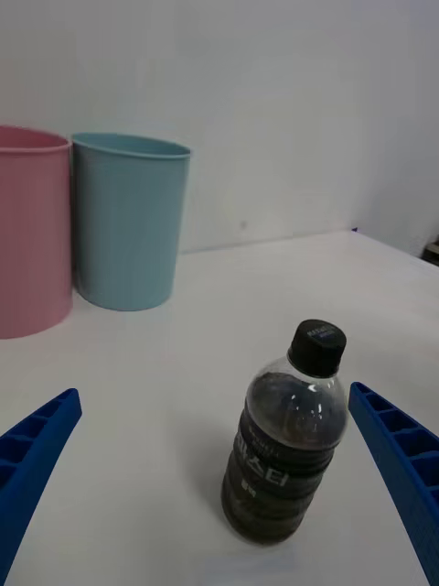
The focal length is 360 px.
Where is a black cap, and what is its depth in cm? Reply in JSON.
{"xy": [317, 345], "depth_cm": 20.2}
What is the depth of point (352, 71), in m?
0.755
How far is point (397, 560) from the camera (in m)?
0.282
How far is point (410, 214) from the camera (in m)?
1.219
